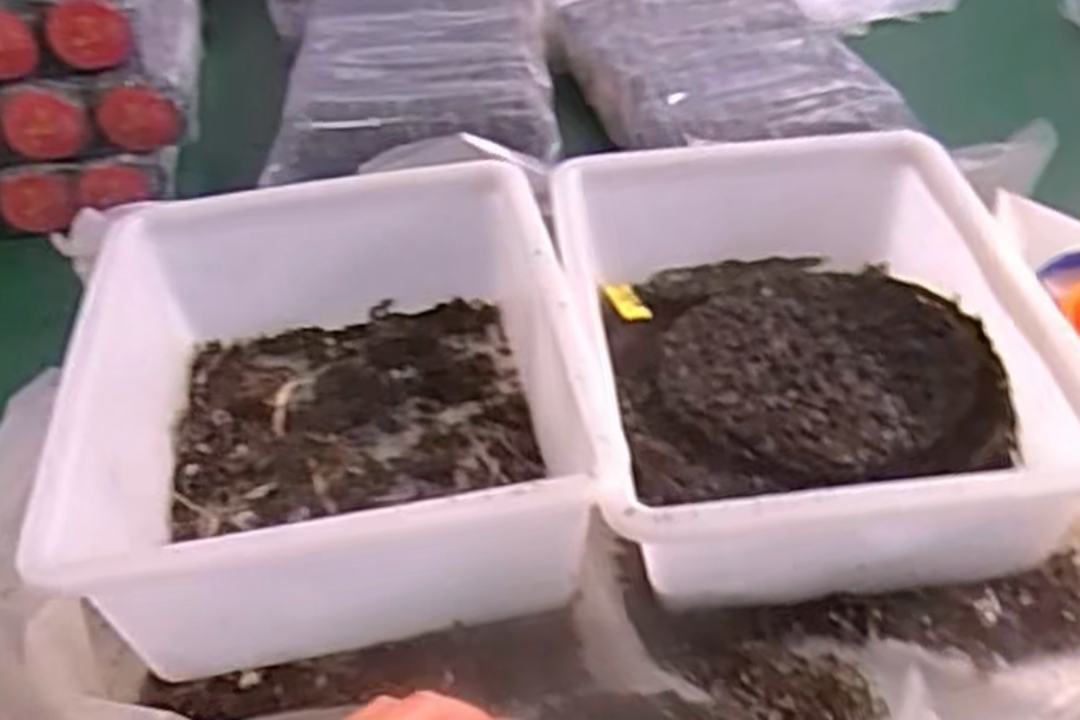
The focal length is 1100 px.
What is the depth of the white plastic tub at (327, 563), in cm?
66.9
